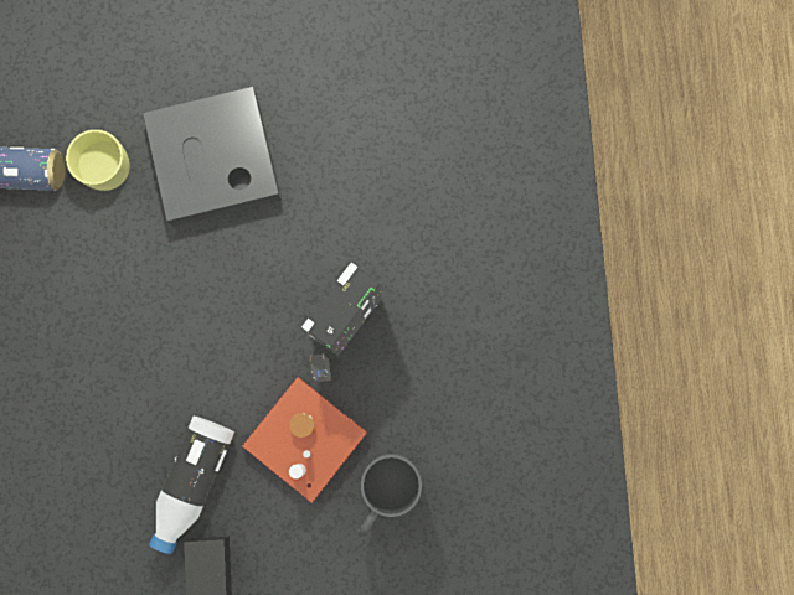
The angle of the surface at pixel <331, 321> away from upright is 90 deg.
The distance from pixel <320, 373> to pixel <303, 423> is 8.2 centimeters.
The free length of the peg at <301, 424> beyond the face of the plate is 1.6 centimeters.
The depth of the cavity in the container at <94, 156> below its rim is 3.7 centimeters.
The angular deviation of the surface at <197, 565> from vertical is 90 deg.
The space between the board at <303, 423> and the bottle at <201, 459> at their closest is 1.6 centimeters.
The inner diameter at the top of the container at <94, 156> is 6.7 centimeters.
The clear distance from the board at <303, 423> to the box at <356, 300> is 5.1 centimeters.
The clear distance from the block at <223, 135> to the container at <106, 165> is 3.4 centimeters.
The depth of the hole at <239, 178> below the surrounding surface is 3.0 centimeters.
